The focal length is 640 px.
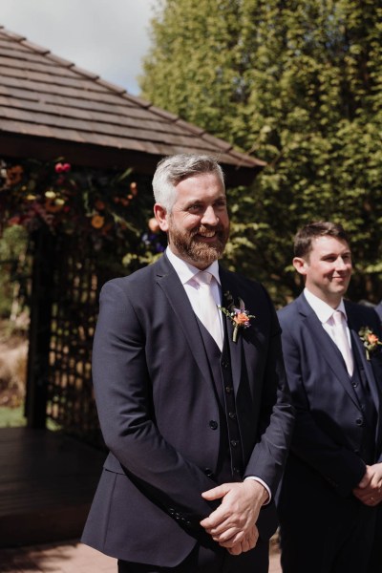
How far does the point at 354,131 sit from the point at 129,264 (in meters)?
4.77

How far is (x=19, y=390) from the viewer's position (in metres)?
11.8

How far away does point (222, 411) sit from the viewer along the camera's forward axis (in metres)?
2.30

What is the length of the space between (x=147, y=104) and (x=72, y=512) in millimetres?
3984

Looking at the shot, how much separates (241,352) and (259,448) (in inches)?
14.1

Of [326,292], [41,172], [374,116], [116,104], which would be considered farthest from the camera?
[374,116]

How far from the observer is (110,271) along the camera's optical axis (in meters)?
6.18

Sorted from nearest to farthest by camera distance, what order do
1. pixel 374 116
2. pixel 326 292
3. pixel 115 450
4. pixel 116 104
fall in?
1. pixel 115 450
2. pixel 326 292
3. pixel 116 104
4. pixel 374 116

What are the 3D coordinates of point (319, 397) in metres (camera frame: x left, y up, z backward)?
(-0.63, -0.55, -3.12)

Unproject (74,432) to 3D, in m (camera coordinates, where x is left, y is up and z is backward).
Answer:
(1.33, -1.66, -7.28)

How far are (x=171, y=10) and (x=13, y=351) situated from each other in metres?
7.53

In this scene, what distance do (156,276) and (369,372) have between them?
144cm

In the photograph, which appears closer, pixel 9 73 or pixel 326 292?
pixel 326 292

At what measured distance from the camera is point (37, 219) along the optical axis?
5969mm

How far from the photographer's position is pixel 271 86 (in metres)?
9.64

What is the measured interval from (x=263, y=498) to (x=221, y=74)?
9435 millimetres

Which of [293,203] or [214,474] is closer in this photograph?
[214,474]

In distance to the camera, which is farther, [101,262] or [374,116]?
[374,116]

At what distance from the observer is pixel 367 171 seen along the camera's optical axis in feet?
29.2

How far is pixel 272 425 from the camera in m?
2.46

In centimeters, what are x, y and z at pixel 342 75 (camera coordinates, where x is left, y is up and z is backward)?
(-235, 327, -991)

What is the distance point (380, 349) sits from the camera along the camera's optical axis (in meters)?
3.47

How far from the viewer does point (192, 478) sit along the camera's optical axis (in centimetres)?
215
